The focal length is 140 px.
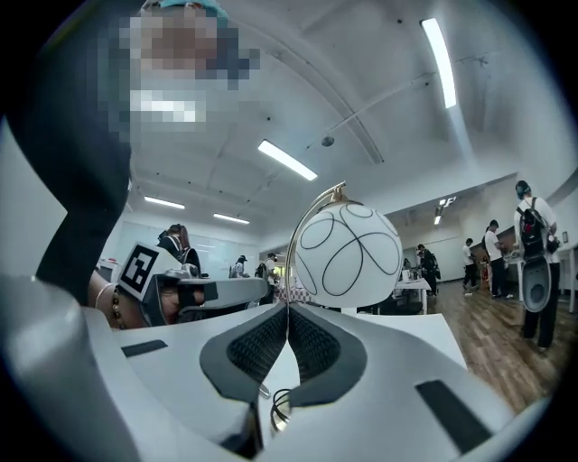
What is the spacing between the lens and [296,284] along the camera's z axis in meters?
2.789

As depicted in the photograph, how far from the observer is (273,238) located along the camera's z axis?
518.6 cm

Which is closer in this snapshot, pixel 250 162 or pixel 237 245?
pixel 250 162

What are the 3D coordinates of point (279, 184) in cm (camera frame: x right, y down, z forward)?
(-28.8, -144.1, 387.0)

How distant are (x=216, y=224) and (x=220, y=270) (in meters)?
1.801

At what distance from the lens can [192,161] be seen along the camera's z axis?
2759mm

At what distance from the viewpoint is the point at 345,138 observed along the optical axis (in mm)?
2287

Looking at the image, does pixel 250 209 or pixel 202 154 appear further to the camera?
pixel 250 209

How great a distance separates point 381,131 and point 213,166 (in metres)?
3.850

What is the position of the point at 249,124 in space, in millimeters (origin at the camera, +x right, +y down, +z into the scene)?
(-732, -2027, 2072)

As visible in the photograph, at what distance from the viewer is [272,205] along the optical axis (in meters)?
5.021

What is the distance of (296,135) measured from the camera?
2347 mm

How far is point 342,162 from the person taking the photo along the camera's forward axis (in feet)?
9.646

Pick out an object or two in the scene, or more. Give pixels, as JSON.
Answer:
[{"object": "globe", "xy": [349, 254]}]

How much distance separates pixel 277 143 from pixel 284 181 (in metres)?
1.307

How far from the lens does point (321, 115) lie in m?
1.906

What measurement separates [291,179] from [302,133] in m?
1.424

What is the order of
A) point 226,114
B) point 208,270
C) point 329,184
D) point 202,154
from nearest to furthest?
point 226,114 → point 202,154 → point 329,184 → point 208,270
